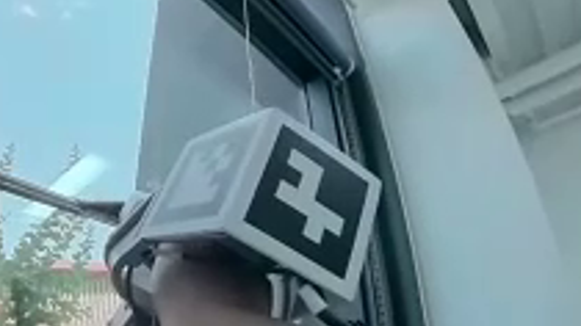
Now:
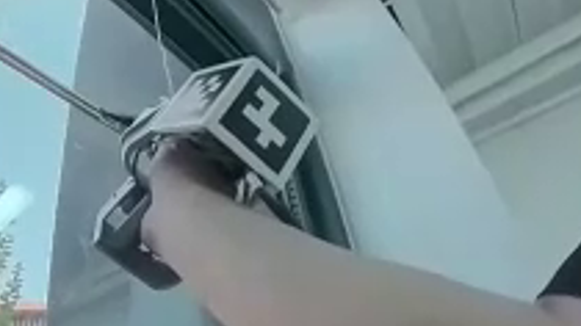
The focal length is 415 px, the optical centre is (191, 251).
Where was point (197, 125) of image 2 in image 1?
moved
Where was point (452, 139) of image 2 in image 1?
[506, 145]
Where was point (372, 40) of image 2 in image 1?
[437, 37]
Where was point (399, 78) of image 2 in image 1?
[462, 83]
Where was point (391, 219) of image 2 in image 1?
[444, 212]
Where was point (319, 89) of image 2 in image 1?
[388, 90]
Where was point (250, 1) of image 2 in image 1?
out of view
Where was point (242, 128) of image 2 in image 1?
moved
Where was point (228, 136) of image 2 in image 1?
moved
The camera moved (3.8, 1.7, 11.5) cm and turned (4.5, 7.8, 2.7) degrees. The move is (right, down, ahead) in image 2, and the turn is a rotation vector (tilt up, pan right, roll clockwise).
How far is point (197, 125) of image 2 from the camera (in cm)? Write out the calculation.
In image 1: it moved, so can't triangulate
Depth by eye ≈ 24.8 cm
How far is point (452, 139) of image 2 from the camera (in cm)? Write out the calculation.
In image 1: (506, 145)
Lens distortion: too large to triangulate
Depth by eye ≈ 56.4 cm
